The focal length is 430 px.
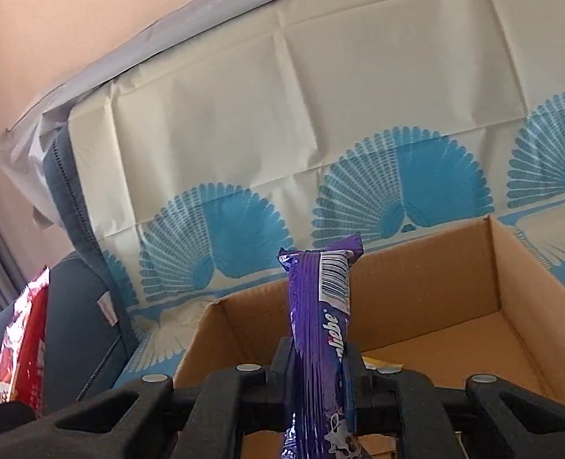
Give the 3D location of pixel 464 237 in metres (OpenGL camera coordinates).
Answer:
(0.159, -0.006, -0.355)

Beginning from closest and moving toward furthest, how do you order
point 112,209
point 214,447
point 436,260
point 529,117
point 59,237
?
point 214,447 → point 436,260 → point 529,117 → point 112,209 → point 59,237

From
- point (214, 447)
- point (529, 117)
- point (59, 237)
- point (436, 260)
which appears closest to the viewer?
point (214, 447)

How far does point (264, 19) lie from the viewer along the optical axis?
60.0cm

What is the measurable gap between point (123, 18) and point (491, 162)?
2.415 feet

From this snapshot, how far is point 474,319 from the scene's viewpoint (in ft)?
1.256

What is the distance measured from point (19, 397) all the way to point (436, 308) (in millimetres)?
349

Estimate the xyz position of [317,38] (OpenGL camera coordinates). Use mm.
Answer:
(47, 279, -586)

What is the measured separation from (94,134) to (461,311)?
625mm

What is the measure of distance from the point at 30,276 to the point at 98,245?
1.653ft

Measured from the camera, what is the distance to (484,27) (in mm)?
532

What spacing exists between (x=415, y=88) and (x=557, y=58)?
0.235 m

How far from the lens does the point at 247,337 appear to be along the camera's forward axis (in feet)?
1.376

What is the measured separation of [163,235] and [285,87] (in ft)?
0.967

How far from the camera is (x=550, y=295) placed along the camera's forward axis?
0.798 feet

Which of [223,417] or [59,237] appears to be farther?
[59,237]

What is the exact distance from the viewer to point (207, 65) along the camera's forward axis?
0.625m

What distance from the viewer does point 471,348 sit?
35.0cm

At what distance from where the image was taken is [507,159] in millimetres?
561

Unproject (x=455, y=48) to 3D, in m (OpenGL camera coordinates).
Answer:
(0.244, 0.266, -0.548)

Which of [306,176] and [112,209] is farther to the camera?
[112,209]

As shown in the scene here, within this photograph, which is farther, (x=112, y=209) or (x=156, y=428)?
(x=112, y=209)

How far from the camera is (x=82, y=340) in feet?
1.898
